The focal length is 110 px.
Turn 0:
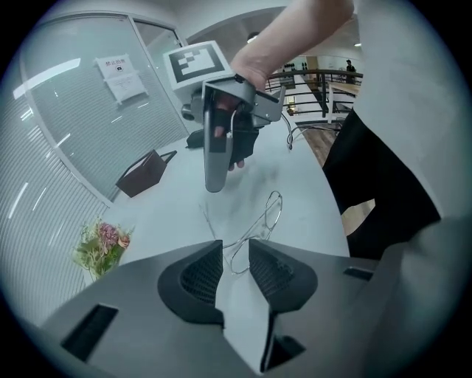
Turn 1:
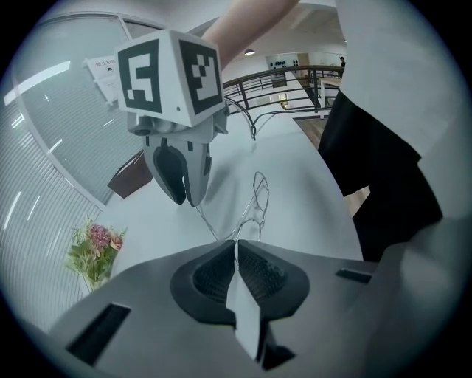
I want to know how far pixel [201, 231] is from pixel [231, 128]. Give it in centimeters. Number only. 39.0
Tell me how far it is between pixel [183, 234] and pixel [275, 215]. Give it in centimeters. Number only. 15.1
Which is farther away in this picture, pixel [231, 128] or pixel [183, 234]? pixel [231, 128]
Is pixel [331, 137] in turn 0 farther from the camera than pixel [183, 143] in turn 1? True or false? True
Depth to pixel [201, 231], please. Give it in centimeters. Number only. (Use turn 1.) 16.5
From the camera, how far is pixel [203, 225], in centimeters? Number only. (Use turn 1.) 17.2
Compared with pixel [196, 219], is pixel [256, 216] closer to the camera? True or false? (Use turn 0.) True
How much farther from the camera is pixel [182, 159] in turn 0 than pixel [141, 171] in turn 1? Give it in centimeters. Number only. 12.5
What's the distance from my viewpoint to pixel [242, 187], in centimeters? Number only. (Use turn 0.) 22.9
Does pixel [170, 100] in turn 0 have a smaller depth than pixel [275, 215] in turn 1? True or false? False
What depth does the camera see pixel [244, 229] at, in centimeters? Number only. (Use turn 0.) 16.9
